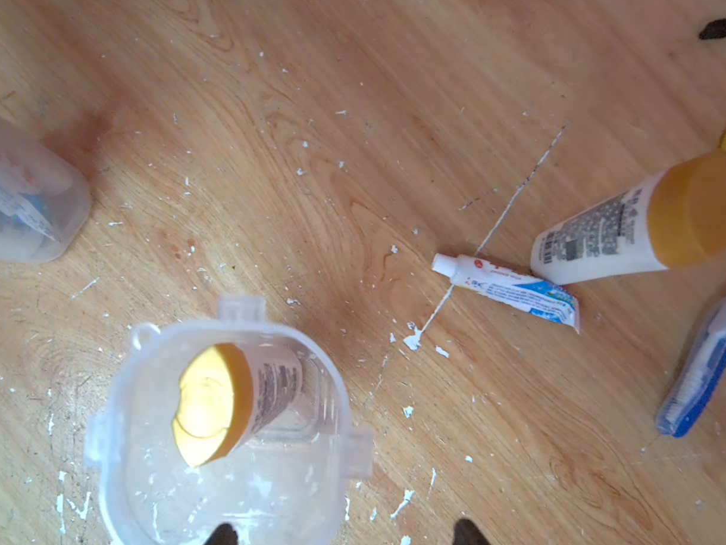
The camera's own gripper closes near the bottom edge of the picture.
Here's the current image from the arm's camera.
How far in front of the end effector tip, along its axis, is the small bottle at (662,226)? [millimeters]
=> 102 millimetres
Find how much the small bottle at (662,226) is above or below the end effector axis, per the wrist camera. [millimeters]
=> Up: 45 millimetres
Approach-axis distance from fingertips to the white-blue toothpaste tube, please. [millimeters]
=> 173 millimetres
